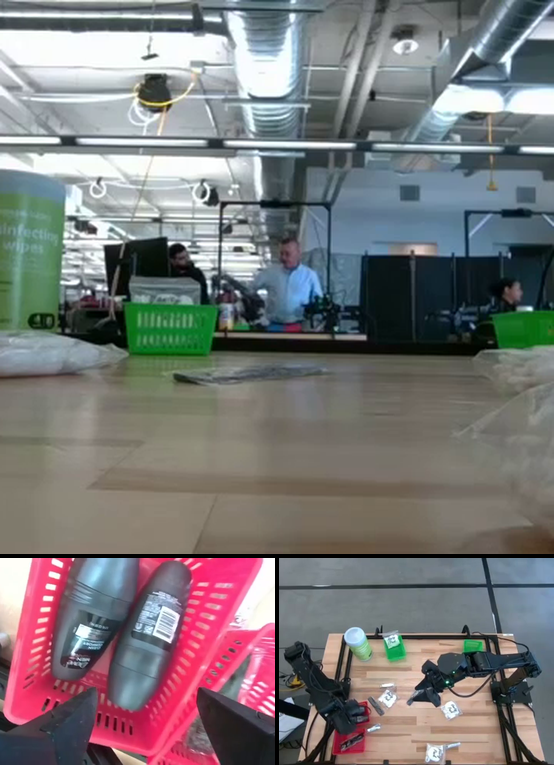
- Determine whether the red basket @ (35,633) is positioned to the right of the gripper in the frame. Reply YES or NO.
= NO
- Teleop check — nudging the hand 4 cm forward, would it still be short of the red basket @ (35,633)? Reply YES or NO.
= NO
